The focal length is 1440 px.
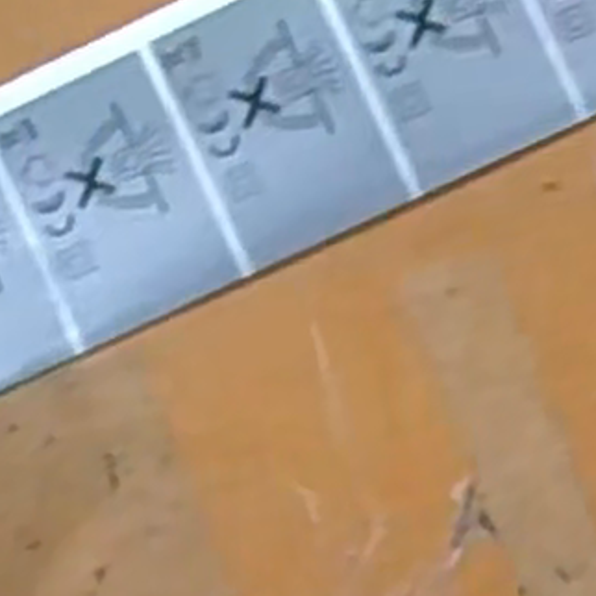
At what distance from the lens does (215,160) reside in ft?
1.079

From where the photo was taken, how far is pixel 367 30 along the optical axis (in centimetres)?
32.7

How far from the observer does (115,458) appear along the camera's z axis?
0.326 m

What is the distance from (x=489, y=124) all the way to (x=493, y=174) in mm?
11

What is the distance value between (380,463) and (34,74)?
11.9cm

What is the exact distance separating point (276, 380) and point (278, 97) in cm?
6.5

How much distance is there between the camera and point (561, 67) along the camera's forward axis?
1.085 feet

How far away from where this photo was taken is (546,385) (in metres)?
0.322

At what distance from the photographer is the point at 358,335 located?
12.85 inches

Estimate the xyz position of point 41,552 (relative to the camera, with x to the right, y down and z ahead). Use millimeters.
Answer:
(-58, 57, 323)

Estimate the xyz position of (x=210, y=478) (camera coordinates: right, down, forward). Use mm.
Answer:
(-20, 40, 323)

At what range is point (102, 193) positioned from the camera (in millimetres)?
331

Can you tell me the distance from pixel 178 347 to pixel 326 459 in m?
0.042

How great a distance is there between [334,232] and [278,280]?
17 mm

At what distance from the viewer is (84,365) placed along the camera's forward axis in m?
0.330

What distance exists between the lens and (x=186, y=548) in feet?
1.053

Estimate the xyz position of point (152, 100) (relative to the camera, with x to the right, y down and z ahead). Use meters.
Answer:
(-0.034, -0.045, 0.329)
